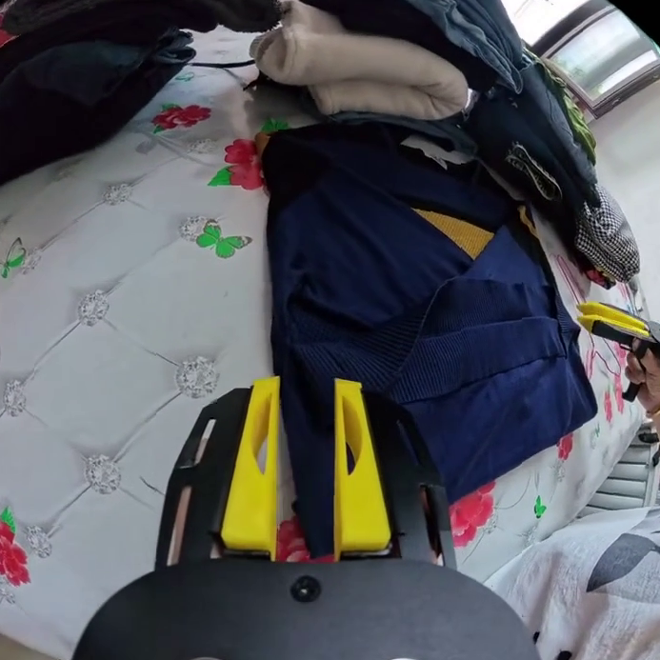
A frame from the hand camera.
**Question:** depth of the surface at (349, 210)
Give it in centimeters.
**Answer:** Around 29.3 cm.

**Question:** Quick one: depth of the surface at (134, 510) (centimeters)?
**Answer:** 14.7 cm, roughly.

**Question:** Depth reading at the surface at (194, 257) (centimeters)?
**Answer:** I'd estimate 23.1 cm.

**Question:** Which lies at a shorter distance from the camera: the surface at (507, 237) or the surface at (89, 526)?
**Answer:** The surface at (89, 526) is in front.

